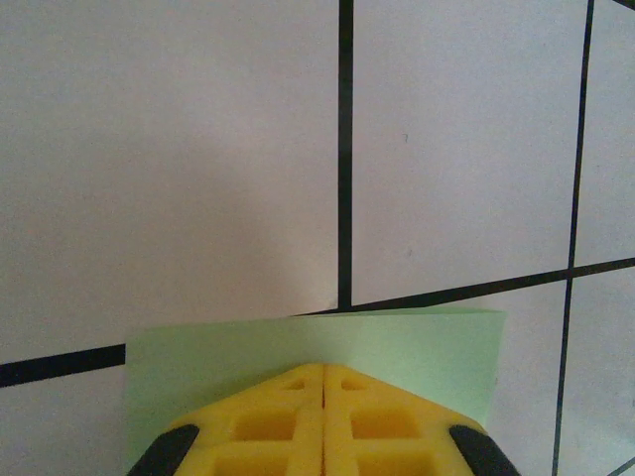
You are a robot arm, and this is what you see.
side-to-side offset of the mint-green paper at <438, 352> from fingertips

right by 34 millimeters

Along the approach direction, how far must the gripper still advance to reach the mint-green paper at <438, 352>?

18 millimeters

